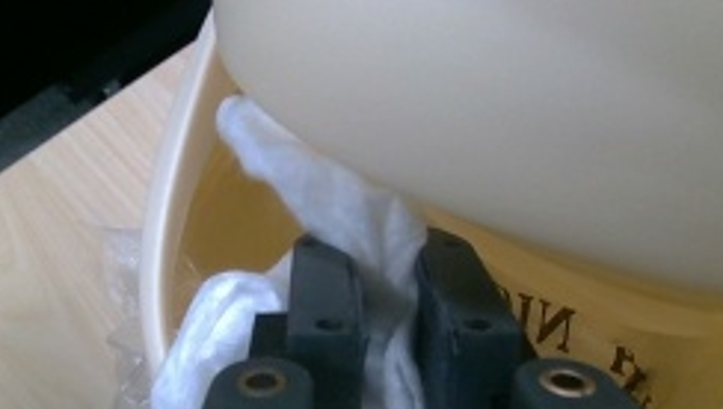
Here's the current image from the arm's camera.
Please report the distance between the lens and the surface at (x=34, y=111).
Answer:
About 1.332m
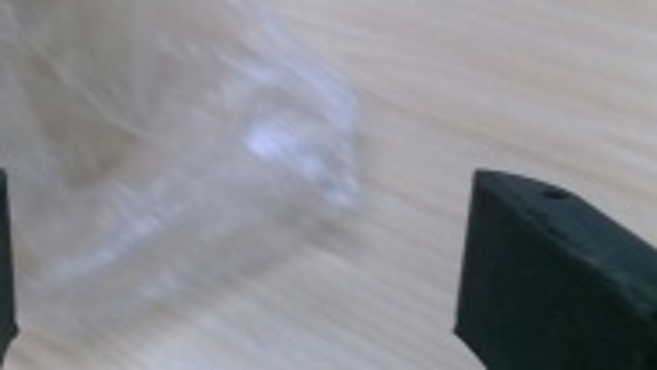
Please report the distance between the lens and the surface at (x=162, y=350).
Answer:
About 0.241m
